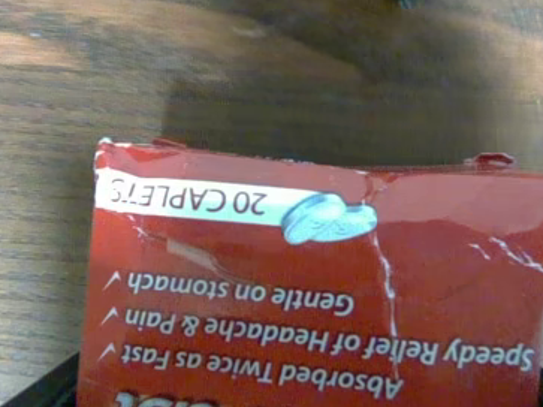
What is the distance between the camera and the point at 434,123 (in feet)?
0.34

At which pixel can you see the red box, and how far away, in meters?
(325, 286), 0.065 meters

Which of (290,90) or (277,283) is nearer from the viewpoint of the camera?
(277,283)

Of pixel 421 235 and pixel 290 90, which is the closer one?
pixel 421 235

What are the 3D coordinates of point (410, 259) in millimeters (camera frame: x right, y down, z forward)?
(19, 7, 65)

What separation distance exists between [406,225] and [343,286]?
1.2 cm

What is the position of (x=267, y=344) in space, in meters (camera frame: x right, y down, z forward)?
(-0.001, 0.019, 0.066)

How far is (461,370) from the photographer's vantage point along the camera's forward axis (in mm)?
65

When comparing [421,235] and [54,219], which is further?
[54,219]

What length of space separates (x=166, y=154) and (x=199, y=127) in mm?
40

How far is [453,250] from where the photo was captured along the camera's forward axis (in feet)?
0.21

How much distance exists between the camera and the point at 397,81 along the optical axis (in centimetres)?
10.3

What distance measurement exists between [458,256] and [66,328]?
8.3 centimetres

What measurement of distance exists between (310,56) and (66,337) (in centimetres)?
8.0

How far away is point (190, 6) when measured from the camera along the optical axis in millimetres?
105

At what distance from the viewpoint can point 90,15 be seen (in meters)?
0.11

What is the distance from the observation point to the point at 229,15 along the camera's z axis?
0.343 ft

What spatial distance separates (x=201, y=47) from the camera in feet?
0.34
